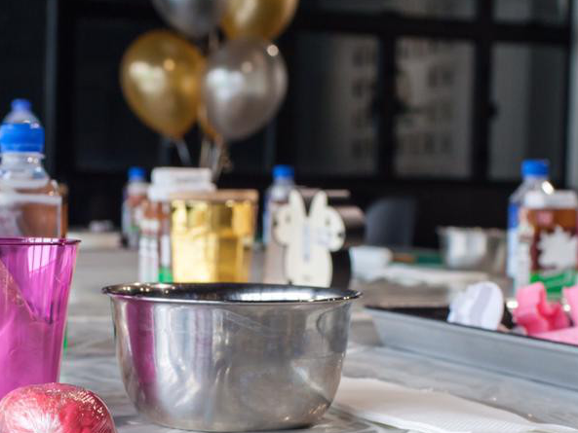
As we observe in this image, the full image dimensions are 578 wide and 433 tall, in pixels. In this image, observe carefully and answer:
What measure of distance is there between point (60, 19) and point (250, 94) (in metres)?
2.31

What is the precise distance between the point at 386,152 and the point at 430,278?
17.1ft

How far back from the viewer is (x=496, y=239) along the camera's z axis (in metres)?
2.49

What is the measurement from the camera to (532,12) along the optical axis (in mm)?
7764

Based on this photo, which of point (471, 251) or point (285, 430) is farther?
point (471, 251)

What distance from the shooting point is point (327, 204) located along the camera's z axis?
4.92 ft

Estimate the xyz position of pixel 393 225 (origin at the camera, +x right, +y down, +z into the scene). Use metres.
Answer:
(0.45, 0.04, 5.57)

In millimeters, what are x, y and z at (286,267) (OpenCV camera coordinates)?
(-4, 64, 1603)

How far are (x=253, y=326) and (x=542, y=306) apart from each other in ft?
1.47

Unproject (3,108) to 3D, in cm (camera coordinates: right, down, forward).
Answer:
(-145, -55, 647)

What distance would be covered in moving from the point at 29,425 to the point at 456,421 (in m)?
0.28

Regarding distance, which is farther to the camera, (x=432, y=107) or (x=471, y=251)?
(x=432, y=107)

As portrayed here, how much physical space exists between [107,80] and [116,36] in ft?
0.75

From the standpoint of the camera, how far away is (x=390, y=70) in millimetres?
7296

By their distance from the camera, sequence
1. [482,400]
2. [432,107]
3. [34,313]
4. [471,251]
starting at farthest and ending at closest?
[432,107], [471,251], [482,400], [34,313]

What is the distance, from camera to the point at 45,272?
0.76 m

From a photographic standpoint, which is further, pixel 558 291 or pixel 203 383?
pixel 558 291

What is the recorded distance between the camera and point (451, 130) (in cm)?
751

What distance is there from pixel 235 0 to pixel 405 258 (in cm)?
240

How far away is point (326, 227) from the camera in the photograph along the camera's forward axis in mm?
1489

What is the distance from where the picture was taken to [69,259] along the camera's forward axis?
76cm

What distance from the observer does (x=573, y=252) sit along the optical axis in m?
1.70

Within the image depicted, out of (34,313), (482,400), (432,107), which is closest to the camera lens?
(34,313)
